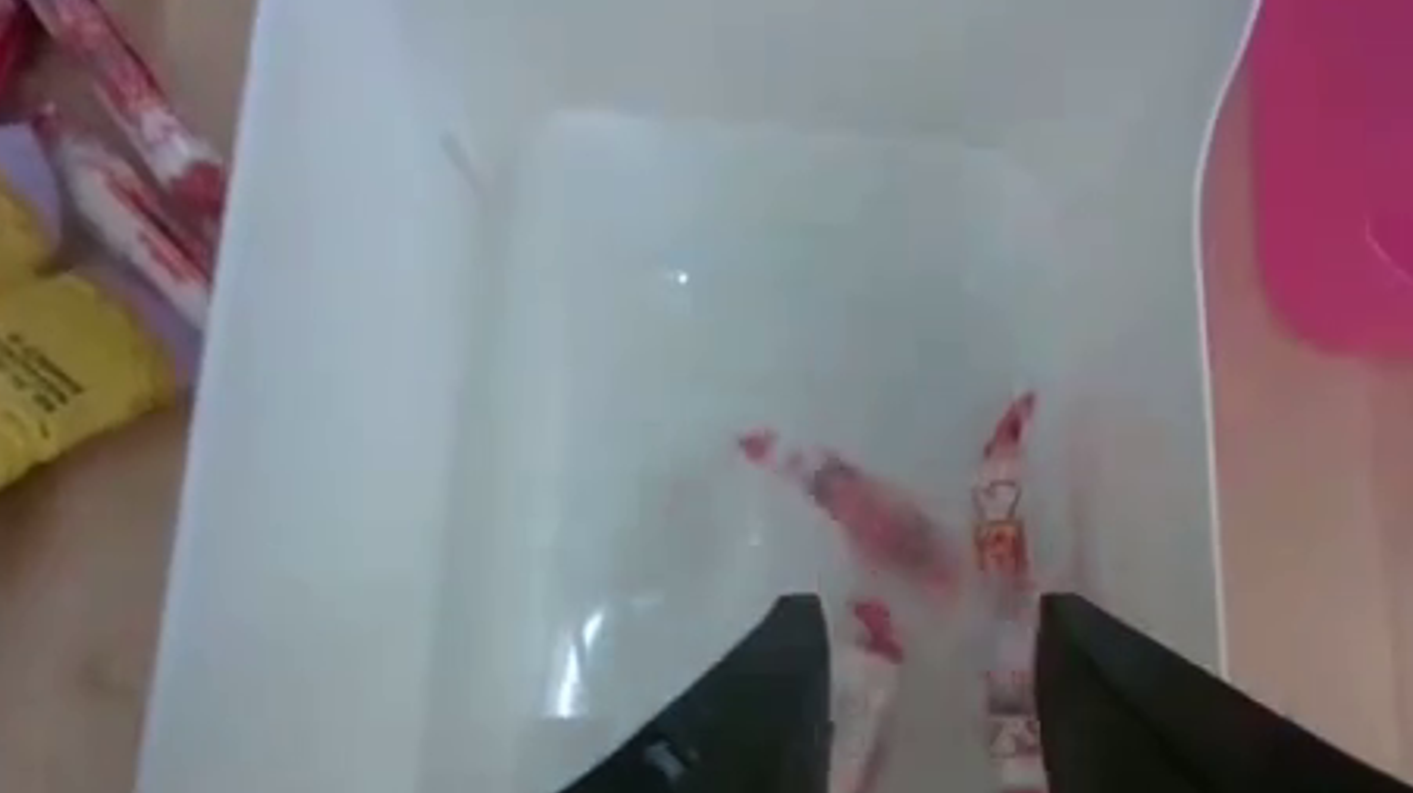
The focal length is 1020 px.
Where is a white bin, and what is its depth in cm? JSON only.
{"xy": [681, 195], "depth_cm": 21.2}
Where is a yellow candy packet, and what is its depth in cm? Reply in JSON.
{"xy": [10, 374], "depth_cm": 16.9}
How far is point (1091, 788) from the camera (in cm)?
8.8
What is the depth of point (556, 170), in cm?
20.9
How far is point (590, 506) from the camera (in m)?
0.197
